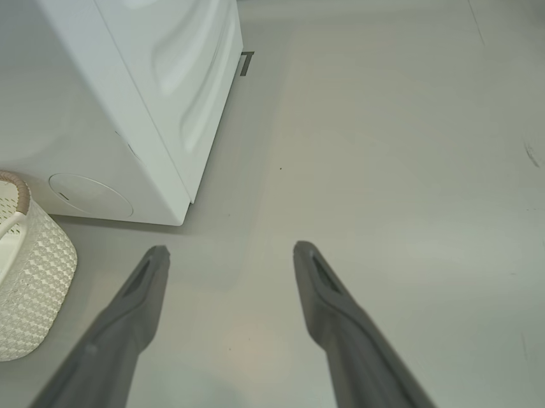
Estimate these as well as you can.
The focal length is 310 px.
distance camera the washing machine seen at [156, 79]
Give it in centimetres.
33.0
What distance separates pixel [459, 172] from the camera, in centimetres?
47.1
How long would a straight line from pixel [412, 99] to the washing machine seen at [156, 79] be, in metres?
0.422
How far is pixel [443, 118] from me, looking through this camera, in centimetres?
52.7
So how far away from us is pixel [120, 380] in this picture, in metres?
0.064
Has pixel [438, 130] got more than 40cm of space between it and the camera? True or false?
true
